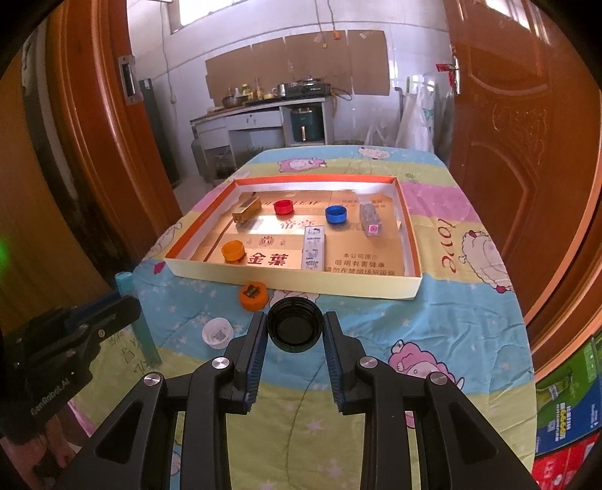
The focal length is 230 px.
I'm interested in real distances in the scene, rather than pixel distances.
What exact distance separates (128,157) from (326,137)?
63.60 inches

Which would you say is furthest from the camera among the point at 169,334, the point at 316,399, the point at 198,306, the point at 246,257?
the point at 246,257

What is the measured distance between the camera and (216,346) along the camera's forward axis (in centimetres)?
19.7

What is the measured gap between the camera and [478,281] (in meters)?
0.208

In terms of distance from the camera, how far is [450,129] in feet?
3.790

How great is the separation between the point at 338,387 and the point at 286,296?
0.170 meters

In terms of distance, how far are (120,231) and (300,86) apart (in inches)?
64.50

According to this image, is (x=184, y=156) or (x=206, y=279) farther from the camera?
(x=184, y=156)

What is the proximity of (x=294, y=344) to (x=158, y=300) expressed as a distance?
0.222 m

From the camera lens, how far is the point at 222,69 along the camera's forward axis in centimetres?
171.3

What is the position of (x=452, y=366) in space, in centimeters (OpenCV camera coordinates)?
(13.4, 9.3, 15.1)

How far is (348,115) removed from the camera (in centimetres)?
176.9

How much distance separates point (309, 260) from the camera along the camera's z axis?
0.255 meters

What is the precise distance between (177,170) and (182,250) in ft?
9.581

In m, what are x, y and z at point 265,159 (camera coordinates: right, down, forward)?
(-0.088, -0.282, 0.619)

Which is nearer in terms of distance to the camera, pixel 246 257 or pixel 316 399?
pixel 316 399

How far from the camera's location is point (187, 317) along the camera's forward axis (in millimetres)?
234

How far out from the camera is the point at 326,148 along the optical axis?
61.7 centimetres

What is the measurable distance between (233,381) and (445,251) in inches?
11.14

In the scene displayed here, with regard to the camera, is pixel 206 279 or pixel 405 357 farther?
pixel 206 279

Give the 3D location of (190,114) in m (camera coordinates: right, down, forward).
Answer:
(-1.236, -1.675, 2.120)

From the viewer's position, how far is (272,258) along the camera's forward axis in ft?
0.933

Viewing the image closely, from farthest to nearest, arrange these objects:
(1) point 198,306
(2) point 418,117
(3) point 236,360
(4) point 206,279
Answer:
(2) point 418,117, (4) point 206,279, (1) point 198,306, (3) point 236,360
